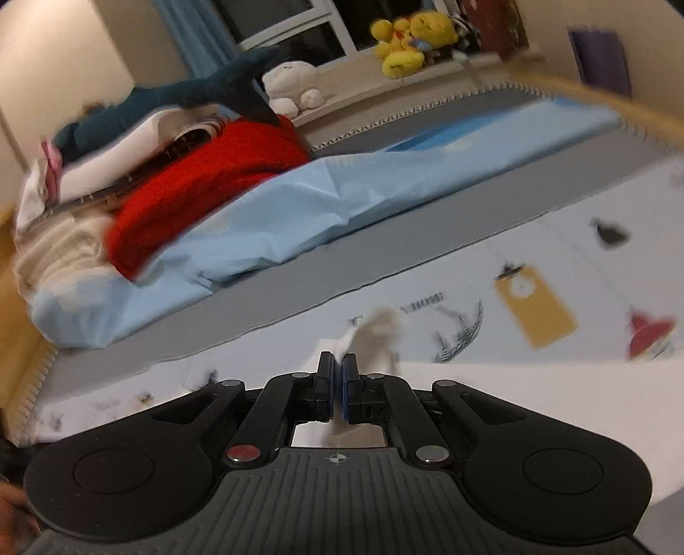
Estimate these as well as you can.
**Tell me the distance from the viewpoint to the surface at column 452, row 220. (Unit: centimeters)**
47.4 centimetres

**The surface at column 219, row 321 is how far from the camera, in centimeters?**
54.9 centimetres

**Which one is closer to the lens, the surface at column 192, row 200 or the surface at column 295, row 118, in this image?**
The surface at column 192, row 200

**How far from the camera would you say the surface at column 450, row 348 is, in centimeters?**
31.8 centimetres

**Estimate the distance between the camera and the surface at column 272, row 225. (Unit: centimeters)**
60.4 centimetres

